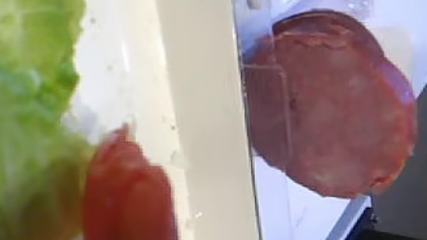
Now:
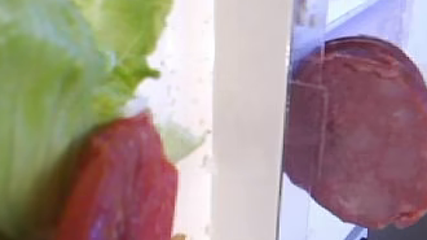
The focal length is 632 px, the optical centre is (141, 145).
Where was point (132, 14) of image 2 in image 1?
[51, 26]
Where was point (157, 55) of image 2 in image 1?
[101, 61]
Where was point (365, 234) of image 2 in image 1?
[369, 203]
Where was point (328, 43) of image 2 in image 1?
[279, 23]
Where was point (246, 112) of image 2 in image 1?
[205, 103]
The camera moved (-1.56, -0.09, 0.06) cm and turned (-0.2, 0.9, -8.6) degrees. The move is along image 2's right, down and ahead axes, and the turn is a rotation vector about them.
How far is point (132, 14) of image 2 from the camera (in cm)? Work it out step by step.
Same point in image 1: (51, 26)
Lens distortion: small
Corrected for the turn = (51, 26) rotated by (0.2, -0.9, 8.6) degrees = (60, 11)
Shift in x = 60 - 132 = -72 px
Pixels from centre = 60 - 141 = -81 px
Depth = (focal length · move right - pixels from centre · move ahead) / shift = (632 · (-1.56) - (-81) · 0.06) / (-72) = (-985.92 - (-4.86)) / (-72) = -981.06 / (-72) = 13.6 cm
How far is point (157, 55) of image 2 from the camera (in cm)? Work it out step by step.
Same point in image 1: (101, 61)
Lens distortion: small
Corrected for the turn = (101, 61) rotated by (0.2, -0.9, 8.6) degrees = (104, 53)
Shift in x = 104 - 157 = -53 px
Pixels from centre = 104 - 141 = -37 px
Depth = (focal length · move right - pixels from centre · move ahead) / shift = (632 · (-1.56) - (-37) · 0.06) / (-53) = (-985.92 - (-2.22)) / (-53) = -983.7 / (-53) = 18.6 cm
